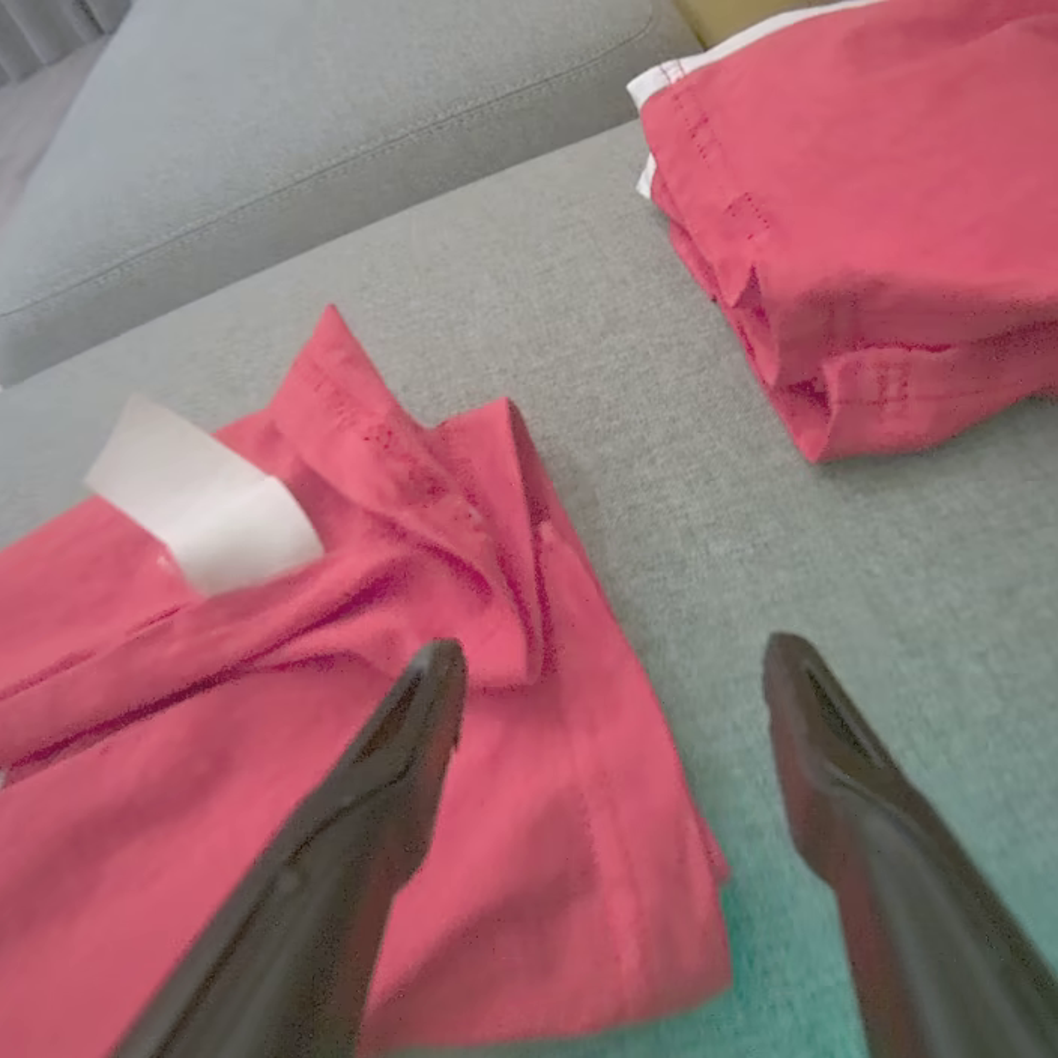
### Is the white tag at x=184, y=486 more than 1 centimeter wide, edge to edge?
Yes.

